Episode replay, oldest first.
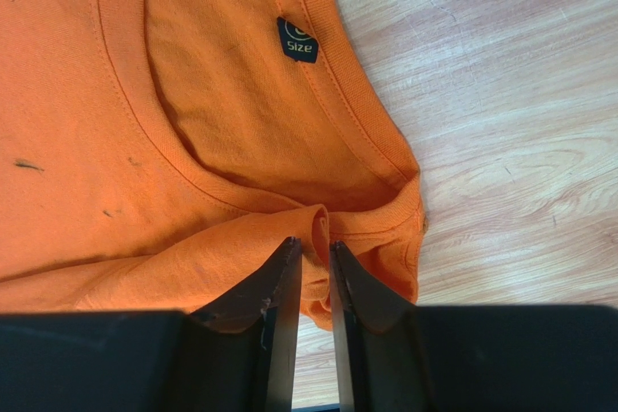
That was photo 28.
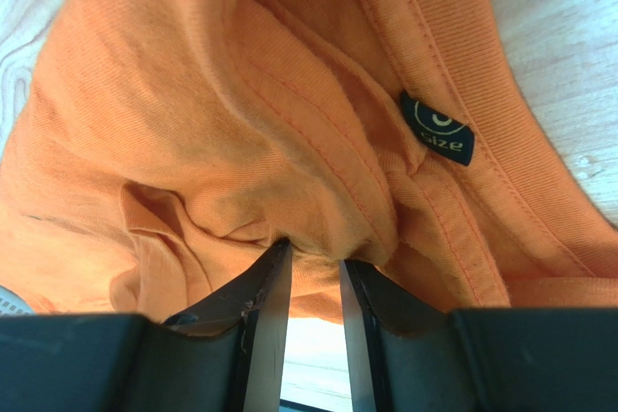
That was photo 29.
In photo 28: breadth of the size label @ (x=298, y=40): 1 centimeter
